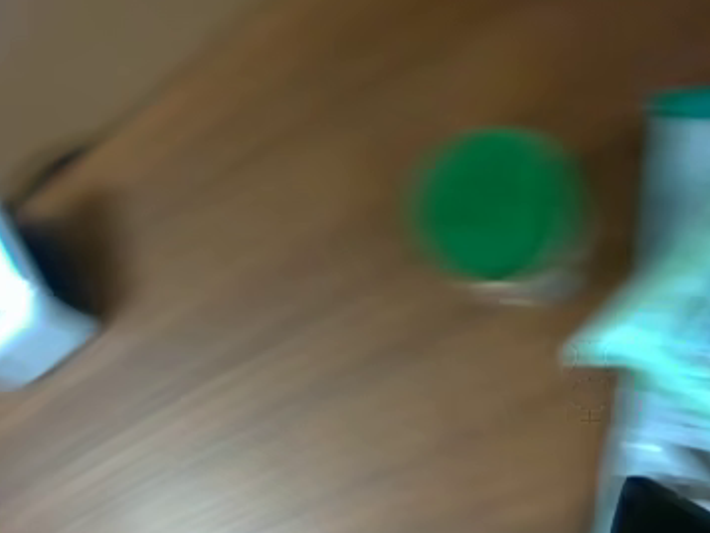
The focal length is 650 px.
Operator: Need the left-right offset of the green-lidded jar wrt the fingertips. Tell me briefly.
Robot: Close to 3.3 inches right.
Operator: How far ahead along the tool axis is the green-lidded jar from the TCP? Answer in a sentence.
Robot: I'd say 7.5 inches.
